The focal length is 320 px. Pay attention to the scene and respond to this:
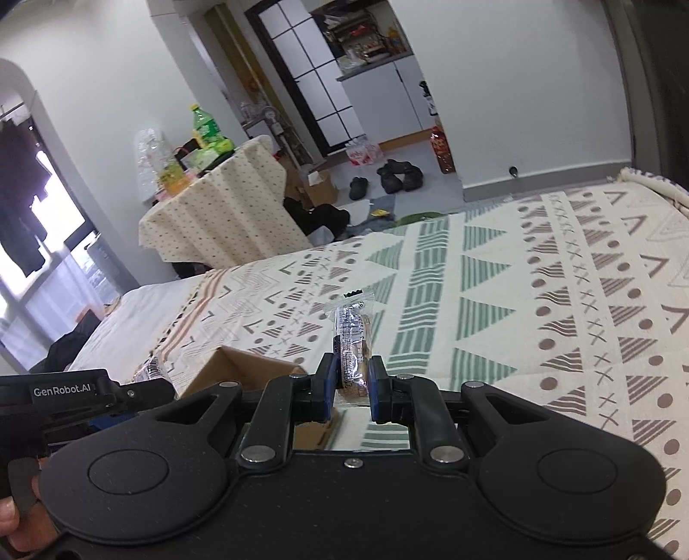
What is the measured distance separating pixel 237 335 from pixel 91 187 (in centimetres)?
148.6

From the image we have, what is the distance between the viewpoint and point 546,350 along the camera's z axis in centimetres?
27.6

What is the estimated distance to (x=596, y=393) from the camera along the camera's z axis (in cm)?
21.5

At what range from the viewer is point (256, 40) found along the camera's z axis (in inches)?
96.71

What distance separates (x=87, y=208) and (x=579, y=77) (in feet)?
8.297

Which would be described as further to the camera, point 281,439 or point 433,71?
point 433,71

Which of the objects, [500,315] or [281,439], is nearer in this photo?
[281,439]

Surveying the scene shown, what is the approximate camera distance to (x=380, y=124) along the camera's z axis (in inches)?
95.08

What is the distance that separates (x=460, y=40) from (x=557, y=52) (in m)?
0.412

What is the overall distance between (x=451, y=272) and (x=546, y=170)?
1196mm

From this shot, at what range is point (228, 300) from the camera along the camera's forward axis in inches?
27.53

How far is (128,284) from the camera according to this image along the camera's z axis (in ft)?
6.059

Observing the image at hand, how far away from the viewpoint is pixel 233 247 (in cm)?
95.5

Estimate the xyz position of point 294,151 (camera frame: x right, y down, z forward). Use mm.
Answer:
(-592, -1329, 3015)

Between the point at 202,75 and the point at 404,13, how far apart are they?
1190mm

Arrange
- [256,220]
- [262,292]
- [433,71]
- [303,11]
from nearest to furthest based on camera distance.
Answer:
[262,292] < [256,220] < [433,71] < [303,11]

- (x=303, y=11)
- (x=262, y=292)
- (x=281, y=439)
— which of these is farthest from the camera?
(x=303, y=11)

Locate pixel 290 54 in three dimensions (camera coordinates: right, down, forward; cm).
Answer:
(-62.3, -226.4, 254.1)

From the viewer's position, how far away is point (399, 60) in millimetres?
1985

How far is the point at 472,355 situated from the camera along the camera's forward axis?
0.319 m

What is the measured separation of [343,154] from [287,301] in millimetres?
2727

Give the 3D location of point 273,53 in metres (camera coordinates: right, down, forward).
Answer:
(-0.799, -2.312, 2.552)

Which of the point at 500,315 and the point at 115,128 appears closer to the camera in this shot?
the point at 500,315
